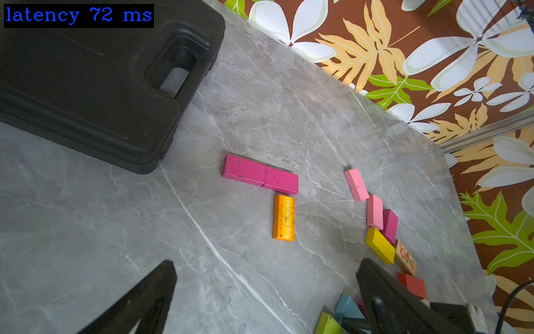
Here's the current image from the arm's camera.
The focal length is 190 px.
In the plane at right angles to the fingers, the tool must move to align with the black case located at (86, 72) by 155 millimeters to the left and 82 millimeters up.
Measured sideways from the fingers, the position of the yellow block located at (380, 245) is 209 millimeters to the right.
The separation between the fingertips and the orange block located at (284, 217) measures 174 millimeters.
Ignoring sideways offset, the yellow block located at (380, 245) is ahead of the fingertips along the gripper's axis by 180 millimeters.
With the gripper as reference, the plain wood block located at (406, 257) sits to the right.
